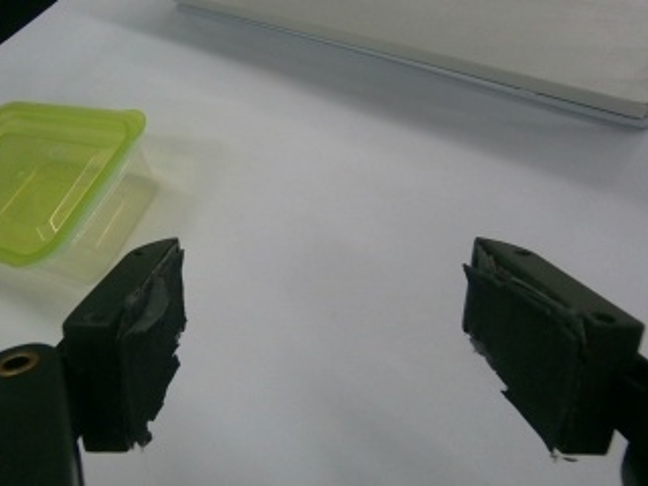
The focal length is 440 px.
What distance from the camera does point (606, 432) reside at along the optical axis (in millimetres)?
75

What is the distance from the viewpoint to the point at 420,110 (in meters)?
0.27

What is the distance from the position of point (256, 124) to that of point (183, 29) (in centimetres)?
16.6

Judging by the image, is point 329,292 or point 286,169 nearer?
point 329,292

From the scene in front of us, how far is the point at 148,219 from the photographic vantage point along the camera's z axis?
274mm

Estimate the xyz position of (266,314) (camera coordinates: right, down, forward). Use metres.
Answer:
(-0.030, 0.037, 0.223)

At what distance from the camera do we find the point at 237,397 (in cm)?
20.3

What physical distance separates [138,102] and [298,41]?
0.451ft

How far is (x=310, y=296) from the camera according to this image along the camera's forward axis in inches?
8.80

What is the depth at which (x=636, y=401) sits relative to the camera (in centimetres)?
6.9

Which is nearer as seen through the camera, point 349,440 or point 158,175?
point 349,440

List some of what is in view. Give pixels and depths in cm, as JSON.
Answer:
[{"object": "container", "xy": [25, 183], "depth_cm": 27.6}]

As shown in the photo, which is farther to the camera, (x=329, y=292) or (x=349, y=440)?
(x=329, y=292)

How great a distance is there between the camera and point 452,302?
20.7 centimetres

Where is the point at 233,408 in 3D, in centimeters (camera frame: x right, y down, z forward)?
(-4.2, 7.7, 20.1)

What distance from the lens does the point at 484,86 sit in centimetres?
26.8

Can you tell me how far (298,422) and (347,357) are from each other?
0.117 ft

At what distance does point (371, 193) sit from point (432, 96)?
80 mm
